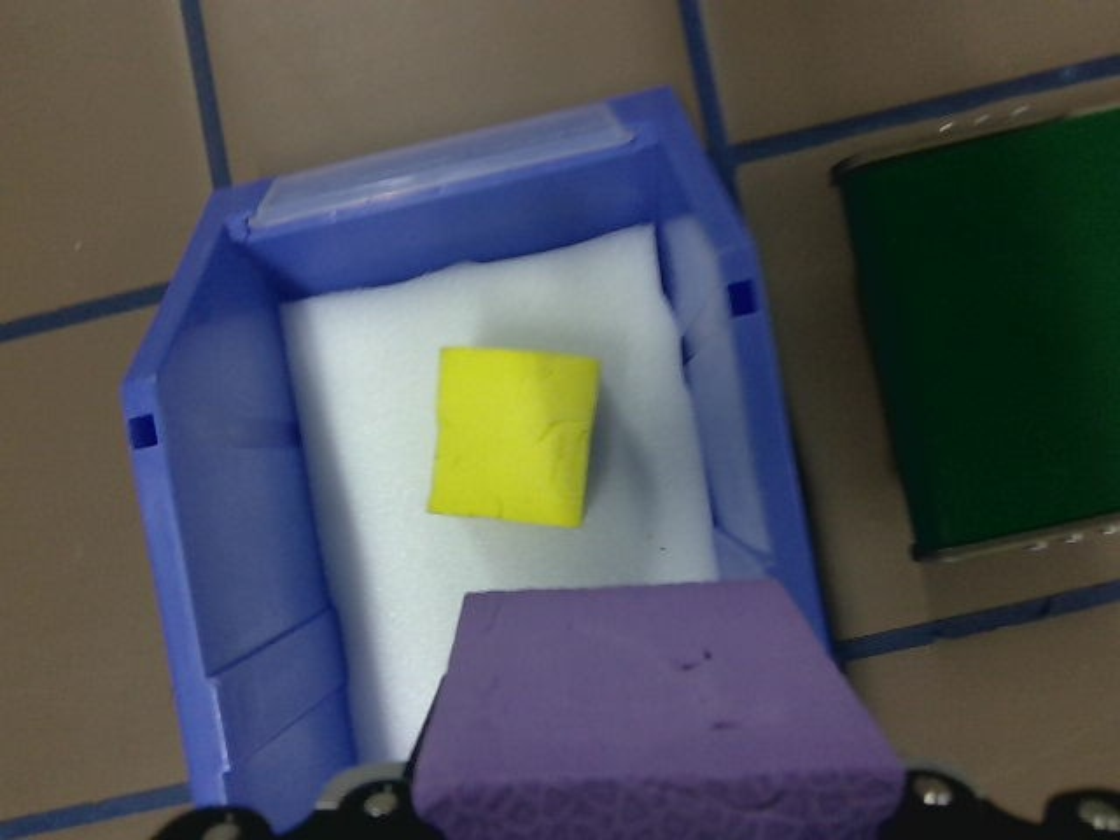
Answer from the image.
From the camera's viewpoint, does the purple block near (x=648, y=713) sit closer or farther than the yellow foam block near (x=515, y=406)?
closer
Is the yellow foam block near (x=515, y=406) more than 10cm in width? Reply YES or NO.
NO
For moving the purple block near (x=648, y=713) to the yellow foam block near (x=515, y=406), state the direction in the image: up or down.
up
